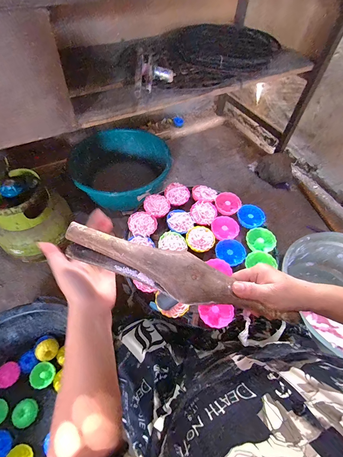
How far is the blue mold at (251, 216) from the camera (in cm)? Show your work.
Endpoints: (237, 216), (266, 216)
Actual size ≈ 6.9 cm
Apparent size = 266 − 237 = 29 px
Focal length ≈ 240 px
Distance from the camera = focal length × actual size / apparent size = 240 × 6.9 / 29 = 57.1 cm
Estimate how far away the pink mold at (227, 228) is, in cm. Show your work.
Endpoints: (210, 228), (239, 228)
Actual size ≈ 6.6 cm
Apparent size = 239 − 210 = 29 px
Distance from the camera = focal length × actual size / apparent size = 240 × 6.6 / 29 = 54.6 cm
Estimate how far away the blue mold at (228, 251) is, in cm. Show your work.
Endpoints: (215, 252), (246, 252)
Actual size ≈ 6.7 cm
Apparent size = 246 − 215 = 31 px
Distance from the camera = focal length × actual size / apparent size = 240 × 6.7 / 31 = 51.9 cm
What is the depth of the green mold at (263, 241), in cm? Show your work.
Endpoints: (245, 240), (276, 240)
Actual size ≈ 6.9 cm
Apparent size = 276 − 245 = 31 px
Distance from the camera = focal length × actual size / apparent size = 240 × 6.9 / 31 = 53.4 cm
